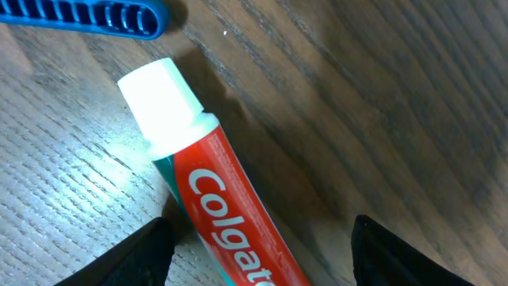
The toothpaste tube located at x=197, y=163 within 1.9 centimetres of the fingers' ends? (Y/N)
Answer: N
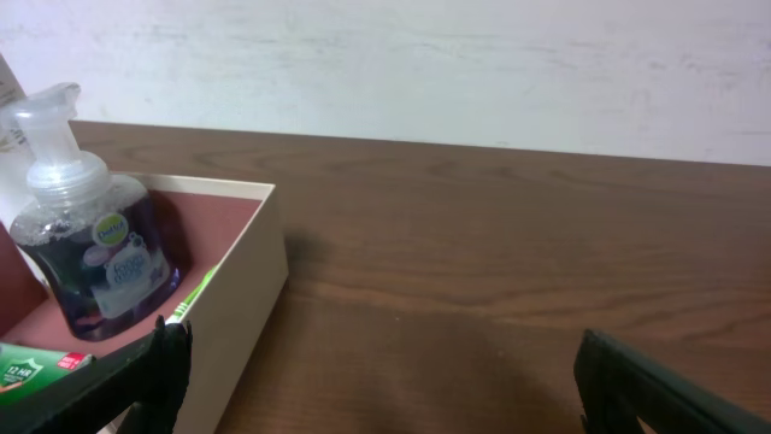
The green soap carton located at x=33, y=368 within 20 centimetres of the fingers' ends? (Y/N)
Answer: N
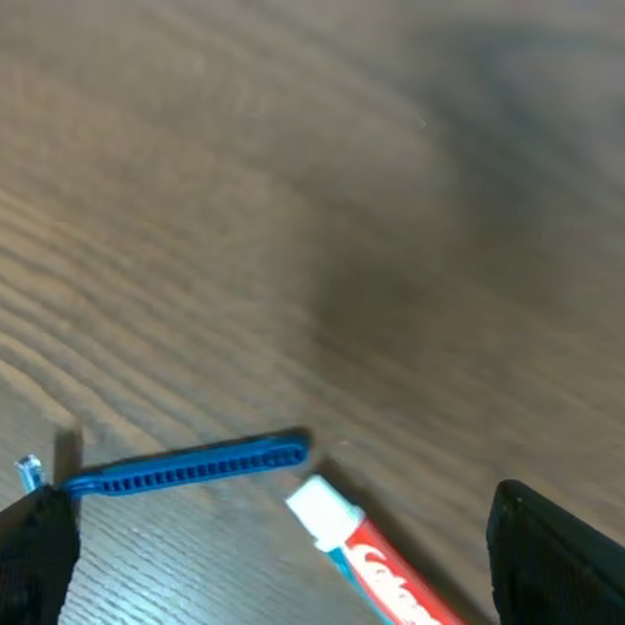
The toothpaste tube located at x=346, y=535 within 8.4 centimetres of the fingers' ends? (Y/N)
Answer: N
